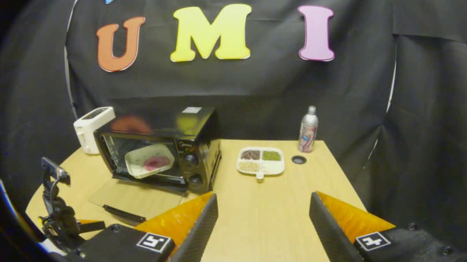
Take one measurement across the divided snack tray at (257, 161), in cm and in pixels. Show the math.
True span ≈ 15.6 cm
Opposite edges: (237, 162), (284, 164)
Span in the image = √((284 - 237)² + (164 - 162)²) = 47 px
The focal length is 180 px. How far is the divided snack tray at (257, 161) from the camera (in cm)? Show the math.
Distance = focal length · true span / span in the image = 180 · 15.6 / 47 = 59.7 cm
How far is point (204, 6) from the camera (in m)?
0.625
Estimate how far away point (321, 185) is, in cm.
50.1
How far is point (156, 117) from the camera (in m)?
0.509
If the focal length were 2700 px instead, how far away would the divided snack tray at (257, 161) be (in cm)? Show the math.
Distance = focal length · true span / span in the image = 2700 · 15.6 / 47 = 896.2 cm
